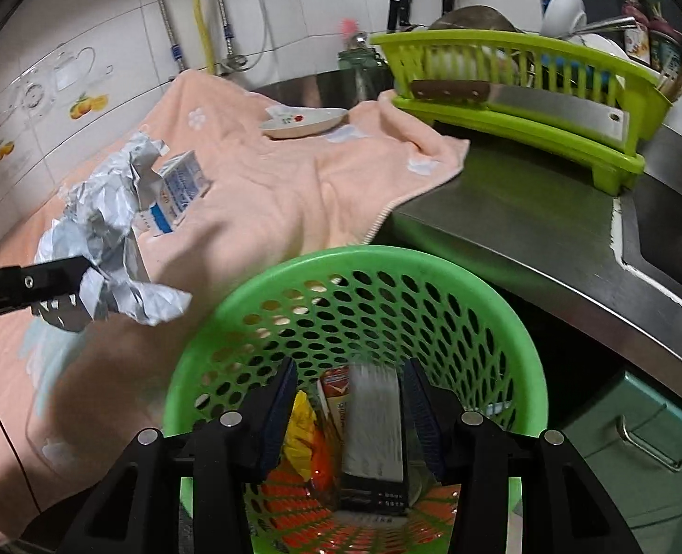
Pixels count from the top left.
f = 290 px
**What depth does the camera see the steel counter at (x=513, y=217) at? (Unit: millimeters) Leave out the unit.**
224

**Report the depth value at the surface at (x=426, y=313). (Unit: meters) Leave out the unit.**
0.268

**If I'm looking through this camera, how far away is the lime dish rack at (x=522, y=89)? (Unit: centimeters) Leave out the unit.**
23.8

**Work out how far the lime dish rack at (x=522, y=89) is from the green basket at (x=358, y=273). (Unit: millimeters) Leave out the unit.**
299

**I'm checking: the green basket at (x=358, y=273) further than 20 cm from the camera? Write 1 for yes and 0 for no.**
1

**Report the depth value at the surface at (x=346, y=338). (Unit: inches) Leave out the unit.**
12.9

